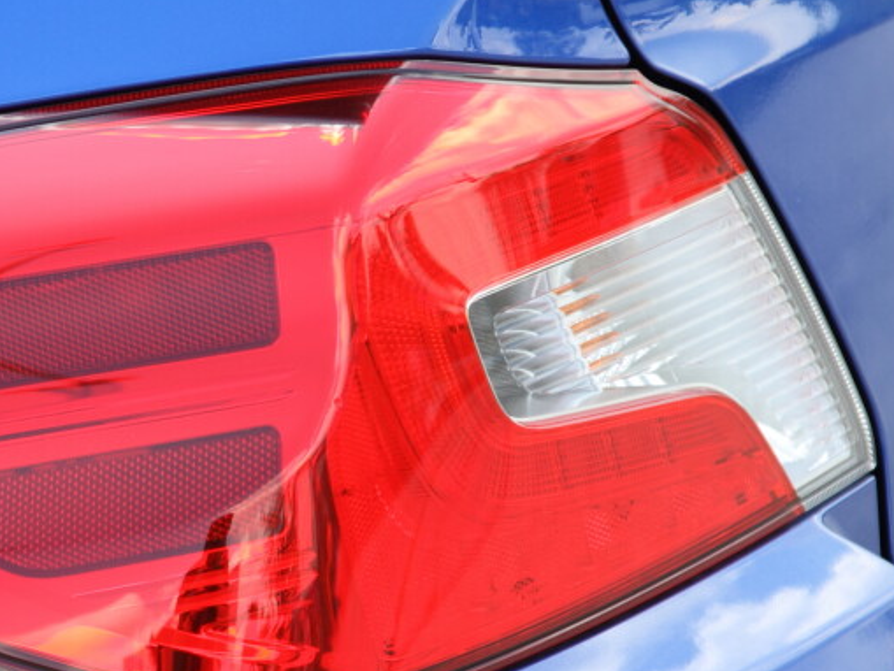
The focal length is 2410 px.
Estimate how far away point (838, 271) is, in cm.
75.6
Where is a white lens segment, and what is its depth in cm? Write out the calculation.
Position in the image: (684, 334)
Endpoints: (476, 295), (849, 376)
Span in the image = √((849 - 476)² + (376 - 295)²) = 382 px
Physical span ≈ 11.5 cm
Distance = focal length × physical span / span in the image = 2410 × 11.5 / 382 = 72.6 cm
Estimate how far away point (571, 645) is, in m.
0.703
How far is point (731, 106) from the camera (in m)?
0.732
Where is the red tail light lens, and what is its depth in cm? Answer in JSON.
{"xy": [232, 382], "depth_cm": 67.3}
